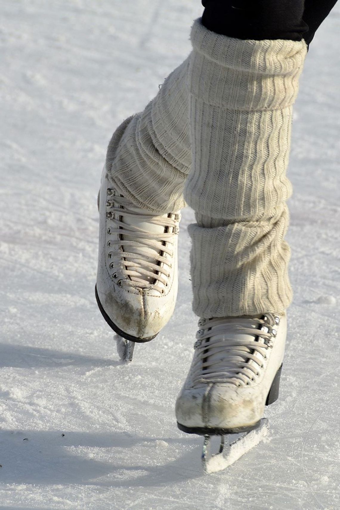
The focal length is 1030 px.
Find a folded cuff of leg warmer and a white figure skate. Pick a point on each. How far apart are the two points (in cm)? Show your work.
Folded cuff of leg warmer: at (244, 71), depth ≈ 122.3 cm
White figure skate: at (135, 267), depth ≈ 155.4 cm
Gap across the image ≈ 27.5 cm
Depth gap = 155.4 − 122.3 = 33.1 cm
Total distance = √(gap across the image² + depth gap²) = √(27.5² + 33.1²) = 43.0 cm
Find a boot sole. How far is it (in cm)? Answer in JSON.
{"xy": [236, 429], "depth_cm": 124.8}
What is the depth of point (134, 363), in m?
1.568
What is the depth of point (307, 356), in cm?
159.8
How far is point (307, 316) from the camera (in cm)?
175.9
